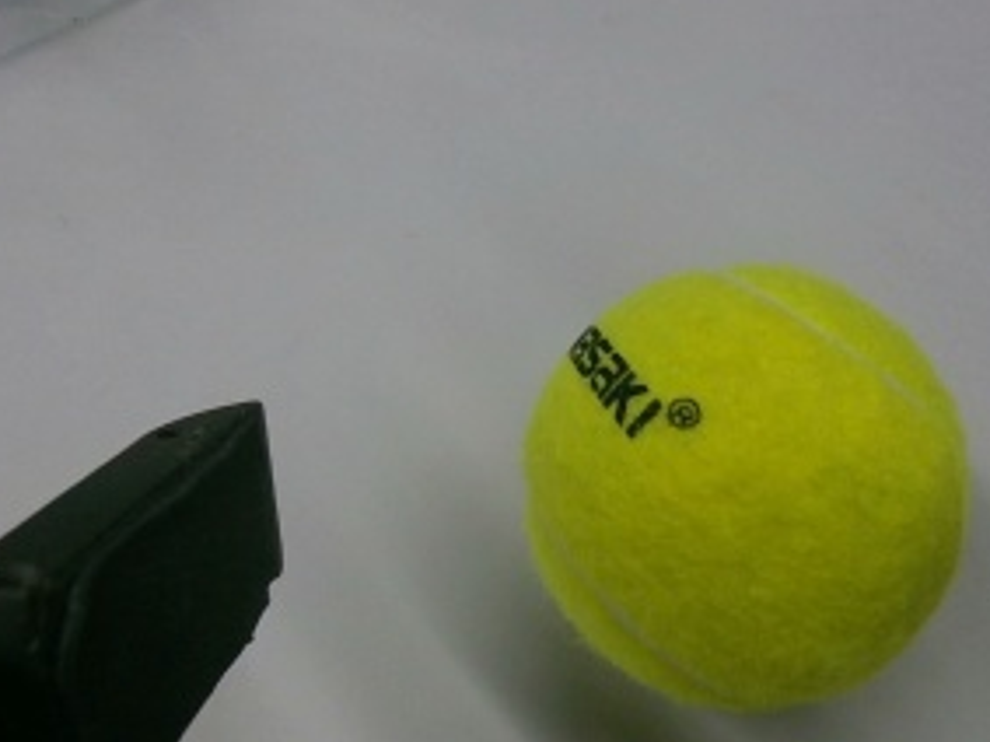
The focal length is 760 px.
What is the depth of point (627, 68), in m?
0.22
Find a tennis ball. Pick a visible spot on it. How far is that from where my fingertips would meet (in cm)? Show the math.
Where the fingertips would meet: at (639, 425), depth ~ 11.2 cm
Tennis ball: at (746, 460), depth ~ 8.8 cm
Forward = object depth - fingertip depth = 8.8 - 11.2 = -2.4 cm
Right of the fingertips ~ 1.1 cm
Down from the fingertips ~ 0.3 cm
Straight-line distance = sqrt(forward**2 + right**2 + down**2) = sqrt((-2.4)**2 + 1.1**2 + 0.3**2) = 2.7 cm
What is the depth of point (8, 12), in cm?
24.0
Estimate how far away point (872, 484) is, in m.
0.09
